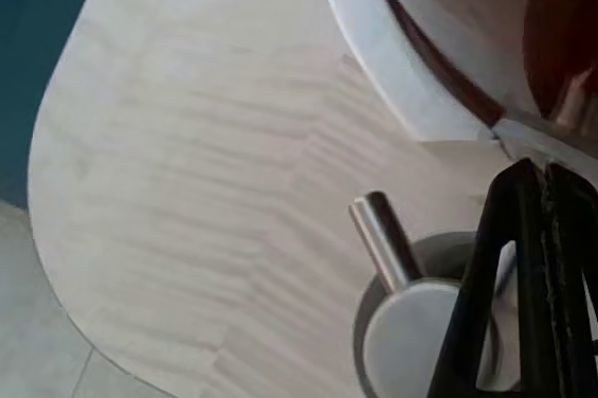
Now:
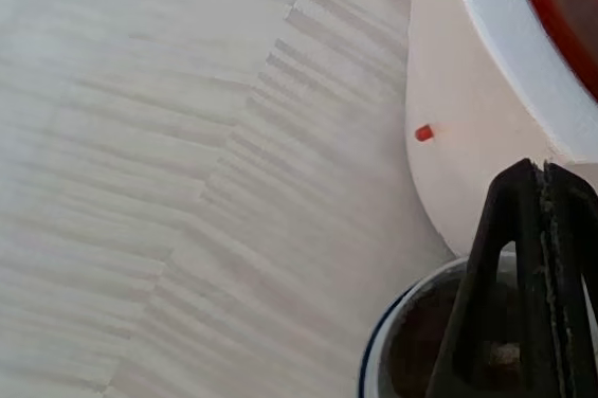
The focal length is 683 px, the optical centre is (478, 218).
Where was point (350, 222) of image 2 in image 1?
[412, 204]
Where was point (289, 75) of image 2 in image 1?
[358, 73]
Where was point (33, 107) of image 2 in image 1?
[162, 118]
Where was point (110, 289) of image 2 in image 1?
[221, 267]
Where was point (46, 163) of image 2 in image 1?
[172, 163]
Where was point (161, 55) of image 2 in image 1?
[255, 65]
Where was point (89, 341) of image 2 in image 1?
[206, 310]
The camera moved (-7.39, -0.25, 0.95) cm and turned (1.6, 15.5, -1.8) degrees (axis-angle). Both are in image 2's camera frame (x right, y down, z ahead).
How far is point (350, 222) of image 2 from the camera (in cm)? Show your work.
Match in image 1: (412, 204)
Lens distortion: small
Corrected for the turn = (412, 204) rotated by (-1.6, -15.5, 1.8) degrees = (216, 218)
Shift in x = 216 − 350 = -134 px
Pixels from centre = 216 − 478 = -262 px
Depth = (focal length × move right − pixels from centre × move ahead) / shift = (683 × (-7.39) − (-262) × 0.95) / (-134) = (-5047.37 − (-248.9)) / (-134) = -4798.47 / (-134) = 35.8 cm
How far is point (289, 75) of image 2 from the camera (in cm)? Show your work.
Match in image 1: (358, 73)
Lens distortion: small
Corrected for the turn = (358, 73) rotated by (-1.6, -15.5, 1.8) degrees = (159, 74)
Shift in x = 159 − 289 = -130 px
Pixels from centre = 159 − 478 = -319 px
Depth = (focal length × move right − pixels from centre × move ahead) / shift = (683 × (-7.39) − (-319) × 0.95) / (-130) = (-5047.37 − (-303.05)) / (-130) = -4744.32 / (-130) = 36.5 cm
